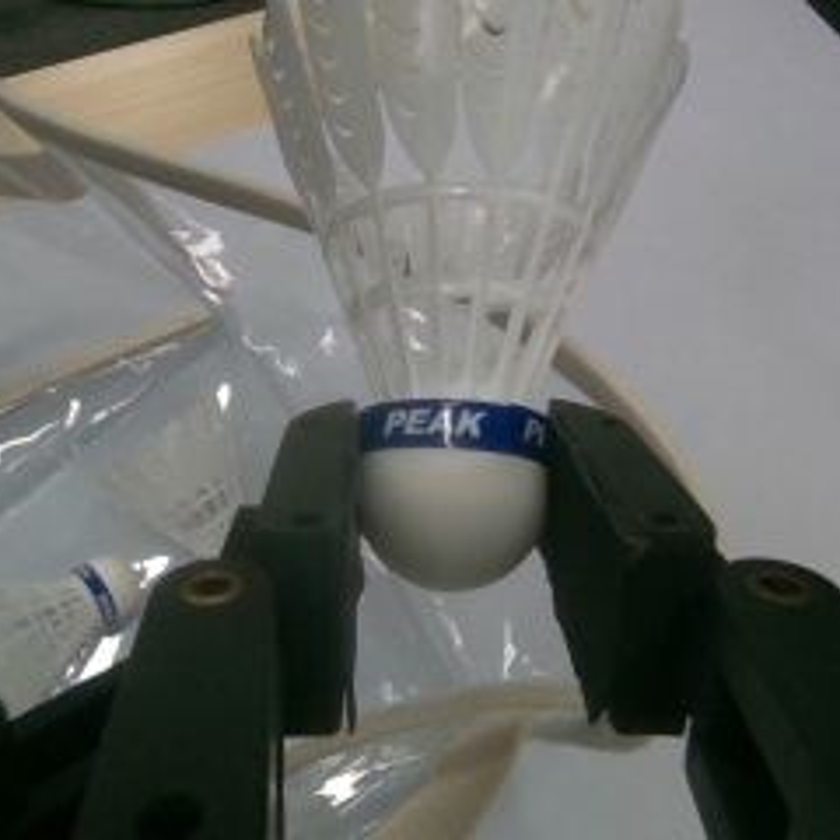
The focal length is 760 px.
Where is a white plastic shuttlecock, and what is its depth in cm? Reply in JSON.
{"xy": [173, 481], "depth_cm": 33.3}
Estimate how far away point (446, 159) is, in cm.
9.1
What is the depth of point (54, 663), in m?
0.276
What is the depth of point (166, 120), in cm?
44.1
